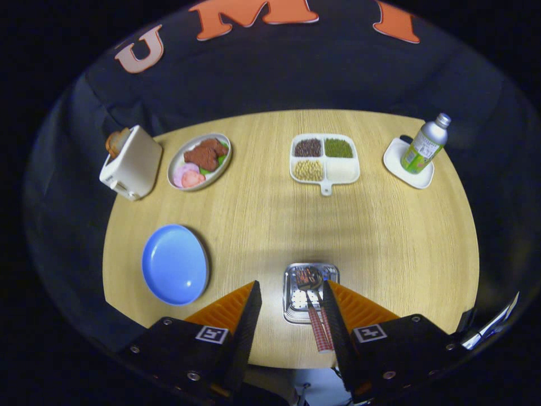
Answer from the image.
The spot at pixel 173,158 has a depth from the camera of 49.3 centimeters.
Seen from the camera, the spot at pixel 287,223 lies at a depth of 35.9 centimeters.
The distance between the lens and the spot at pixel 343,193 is 35.7 centimeters.
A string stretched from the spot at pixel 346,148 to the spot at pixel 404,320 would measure 42.0 centimeters.
